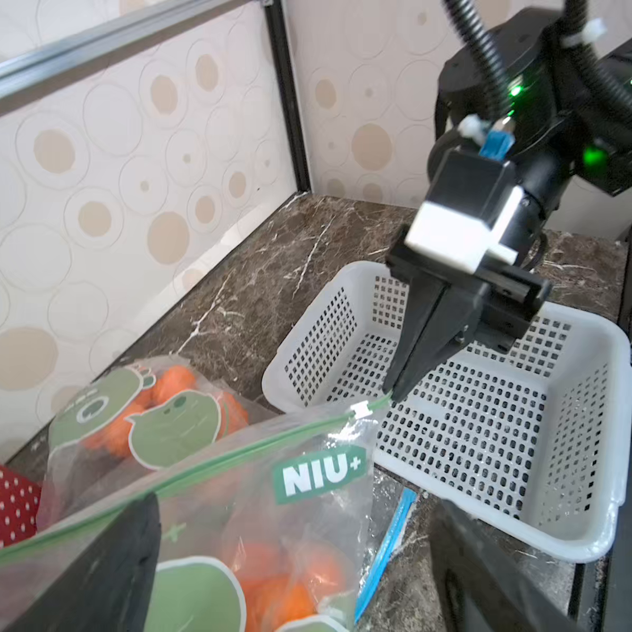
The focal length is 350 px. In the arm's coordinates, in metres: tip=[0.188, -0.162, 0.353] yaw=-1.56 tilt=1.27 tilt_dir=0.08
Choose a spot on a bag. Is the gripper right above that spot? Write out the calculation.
Bag: pixel (149, 413)
Where the gripper would land: below the picture
Gap right in the picture: about -0.246 m
Gap up in the picture: about 0.211 m
Picture right, in the arm's axes = (cos(yaw), sin(yaw)) = (cos(-1.56), sin(-1.56)) = (0.011, -1.000)
Picture up, in the arm's axes = (-sin(yaw), cos(yaw)) = (1.000, 0.011)
Move = gap right * picture right + gap up * picture up = -0.246 * (0.011, -1.000) + 0.211 * (1.000, 0.011) = (0.208, 0.248) m
Goal = tip + move = (0.188, -0.162) + (0.208, 0.248) = (0.396, 0.086) m
Length of the move = sqrt(0.208^2 + 0.248^2) = 0.324 m
Lined up (within 0.02 m)? 0.324 >= 0.02, so no
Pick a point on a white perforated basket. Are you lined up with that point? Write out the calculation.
White perforated basket: pixel (507, 433)
Where the gripper would land: below the picture
Gap right in the picture: about 0.194 m
Gap up in the picture: about 0.182 m
Picture right, in the arm's axes = (cos(yaw), sin(yaw)) = (cos(-1.56), sin(-1.56)) = (0.011, -1.000)
Picture up, in the arm's axes = (-sin(yaw), cos(yaw)) = (1.000, 0.011)
Move = gap right * picture right + gap up * picture up = 0.194 * (0.011, -1.000) + 0.182 * (1.000, 0.011) = (0.184, -0.192) m
Goal = tip + move = (0.188, -0.162) + (0.184, -0.192) = (0.372, -0.354) m
Length of the move = sqrt(0.184^2 + (-0.192)^2) = 0.266 m
Lined up (within 0.02 m)? 0.266 >= 0.02, so no
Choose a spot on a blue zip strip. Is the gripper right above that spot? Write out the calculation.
Blue zip strip: pixel (395, 530)
Where the gripper would land: below the picture
Gap right in the picture: about 0.039 m
Gap up in the picture: about 0.092 m
Picture right, in the arm's axes = (cos(yaw), sin(yaw)) = (cos(-1.56), sin(-1.56)) = (0.011, -1.000)
Picture up, in the arm's axes = (-sin(yaw), cos(yaw)) = (1.000, 0.011)
Move = gap right * picture right + gap up * picture up = 0.039 * (0.011, -1.000) + 0.092 * (1.000, 0.011) = (0.092, -0.038) m
Goal = tip + move = (0.188, -0.162) + (0.092, -0.038) = (0.280, -0.200) m
Length of the move = sqrt(0.092^2 + (-0.038)^2) = 0.100 m
Lined up (within 0.02 m)? 0.100 >= 0.02, so no
